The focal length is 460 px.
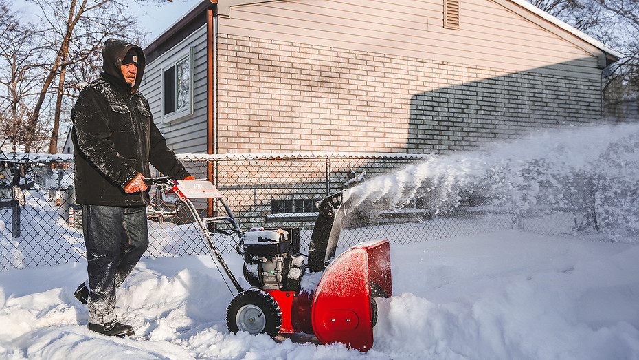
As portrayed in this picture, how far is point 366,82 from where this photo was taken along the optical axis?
9.47m

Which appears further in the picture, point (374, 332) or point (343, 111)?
point (343, 111)

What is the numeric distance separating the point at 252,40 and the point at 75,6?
18.1 m

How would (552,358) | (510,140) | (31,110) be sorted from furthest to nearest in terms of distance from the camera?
(31,110), (510,140), (552,358)

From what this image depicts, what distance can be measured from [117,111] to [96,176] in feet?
1.46

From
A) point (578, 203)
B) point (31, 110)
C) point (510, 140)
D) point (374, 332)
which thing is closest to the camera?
point (374, 332)

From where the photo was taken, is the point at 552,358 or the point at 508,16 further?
the point at 508,16

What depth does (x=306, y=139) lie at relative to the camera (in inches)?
355

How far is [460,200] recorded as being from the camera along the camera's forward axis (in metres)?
10.3

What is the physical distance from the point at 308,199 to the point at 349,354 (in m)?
5.87

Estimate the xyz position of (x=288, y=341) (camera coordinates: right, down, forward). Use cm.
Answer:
(-20, 106, 302)

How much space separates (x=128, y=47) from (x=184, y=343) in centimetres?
201

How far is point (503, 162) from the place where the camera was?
23.4ft

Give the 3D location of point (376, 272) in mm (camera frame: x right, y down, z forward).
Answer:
(426, 693, 3453)

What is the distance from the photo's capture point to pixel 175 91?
10.3m

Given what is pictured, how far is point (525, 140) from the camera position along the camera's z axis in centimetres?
1048

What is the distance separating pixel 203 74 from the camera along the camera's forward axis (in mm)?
8742

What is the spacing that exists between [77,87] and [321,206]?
900 inches

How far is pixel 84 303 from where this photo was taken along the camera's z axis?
3418 millimetres

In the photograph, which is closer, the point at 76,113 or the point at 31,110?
the point at 76,113

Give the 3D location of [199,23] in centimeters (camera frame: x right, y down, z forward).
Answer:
(-233, -304, 891)

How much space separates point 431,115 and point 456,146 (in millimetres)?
1004

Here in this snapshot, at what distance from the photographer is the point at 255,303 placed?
309 centimetres
